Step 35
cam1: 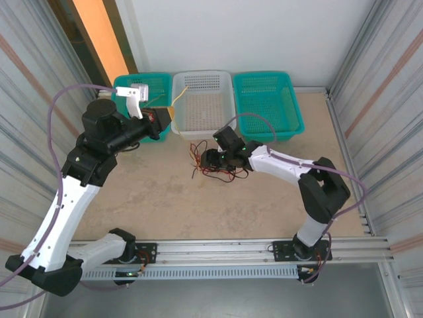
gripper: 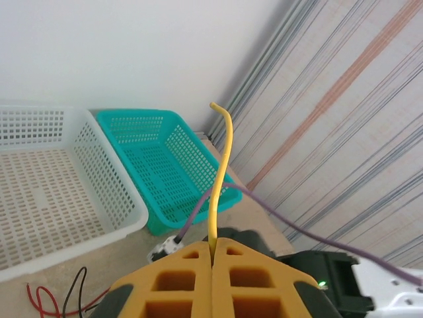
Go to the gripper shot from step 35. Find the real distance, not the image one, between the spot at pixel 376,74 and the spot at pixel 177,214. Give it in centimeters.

~63.0 cm

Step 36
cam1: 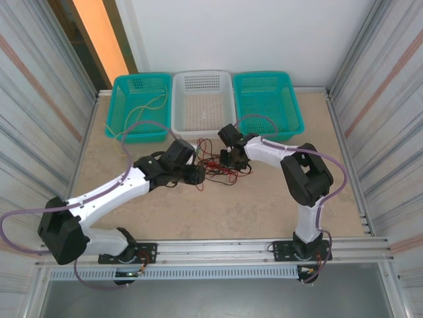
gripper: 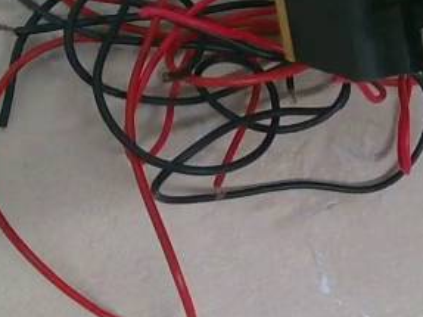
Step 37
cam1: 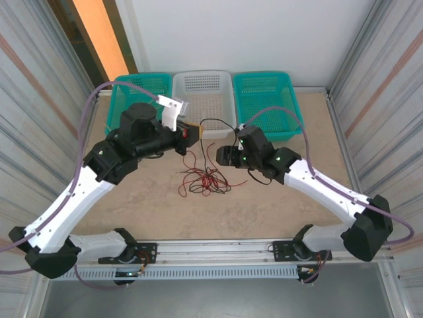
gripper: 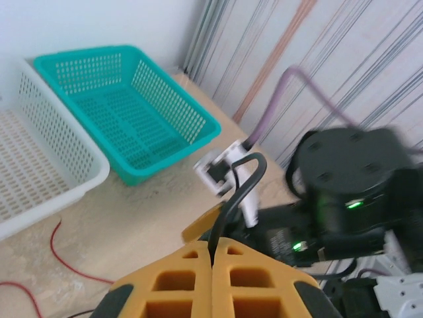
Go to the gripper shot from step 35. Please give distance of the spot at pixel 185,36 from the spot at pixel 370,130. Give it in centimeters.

I'd say 55.9 cm.

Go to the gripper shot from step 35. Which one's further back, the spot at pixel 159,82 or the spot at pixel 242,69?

The farther one is the spot at pixel 242,69.

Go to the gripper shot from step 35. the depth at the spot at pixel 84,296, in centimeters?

Looks like 42.9 cm.

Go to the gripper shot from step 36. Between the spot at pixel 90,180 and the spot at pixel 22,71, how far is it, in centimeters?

The distance is about 4.9 cm.

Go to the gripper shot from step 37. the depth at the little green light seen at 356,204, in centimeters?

The little green light seen at 356,204 sits about 15.8 cm away.

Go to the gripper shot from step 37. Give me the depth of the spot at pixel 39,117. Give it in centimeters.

The camera is 50.2 cm from the spot at pixel 39,117.

